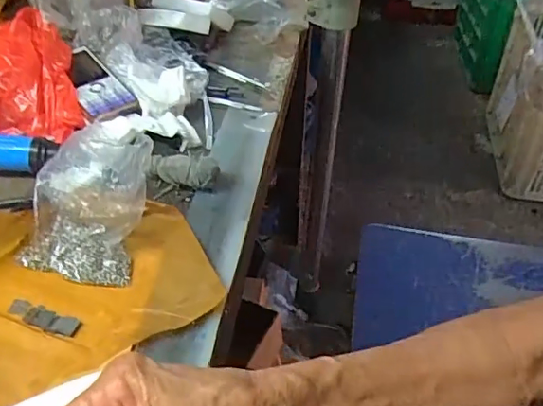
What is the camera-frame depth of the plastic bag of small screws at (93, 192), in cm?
41.2
